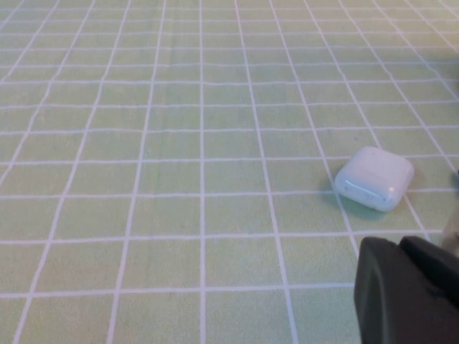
How much is the width of the white case at pixel <374, 177>?

4.3 cm

Tell me the distance from the viewpoint to the white case at pixel <374, 177>.

29.3 cm

